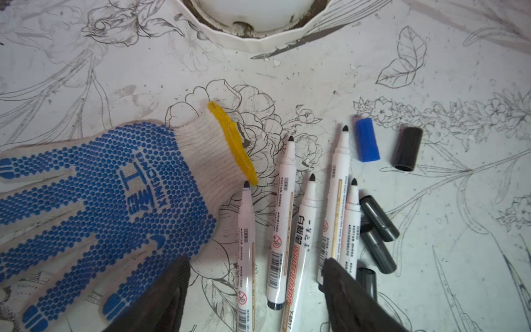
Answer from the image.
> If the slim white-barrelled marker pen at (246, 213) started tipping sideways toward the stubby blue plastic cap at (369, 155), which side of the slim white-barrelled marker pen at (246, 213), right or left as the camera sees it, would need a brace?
Right.
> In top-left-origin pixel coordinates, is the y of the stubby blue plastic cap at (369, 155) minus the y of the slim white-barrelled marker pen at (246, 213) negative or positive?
Negative.
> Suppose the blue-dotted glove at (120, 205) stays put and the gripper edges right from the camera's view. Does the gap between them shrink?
No.
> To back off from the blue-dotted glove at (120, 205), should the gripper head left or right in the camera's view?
Right.
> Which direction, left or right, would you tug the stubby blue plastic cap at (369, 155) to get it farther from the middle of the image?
Right.
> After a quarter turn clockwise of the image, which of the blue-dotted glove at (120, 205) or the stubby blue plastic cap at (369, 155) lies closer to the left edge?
The blue-dotted glove.
